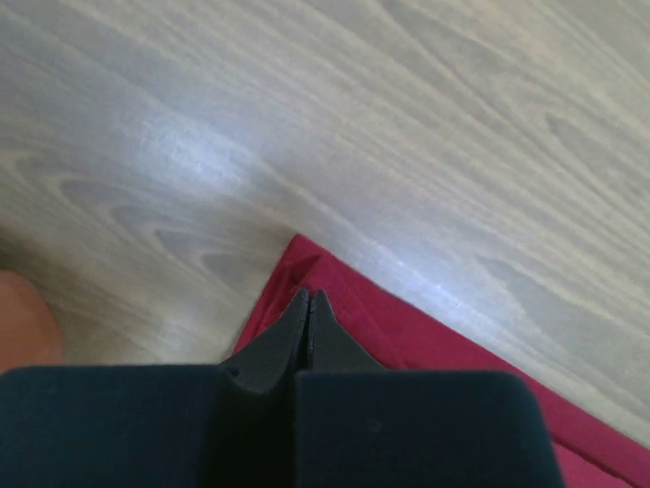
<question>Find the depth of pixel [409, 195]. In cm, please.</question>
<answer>22.8cm</answer>
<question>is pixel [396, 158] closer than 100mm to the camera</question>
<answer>no</answer>
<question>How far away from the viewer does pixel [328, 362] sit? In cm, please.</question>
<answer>8.2cm</answer>
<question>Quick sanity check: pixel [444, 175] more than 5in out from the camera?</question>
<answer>yes</answer>
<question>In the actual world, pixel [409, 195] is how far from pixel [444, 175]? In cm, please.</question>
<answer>2.4cm</answer>
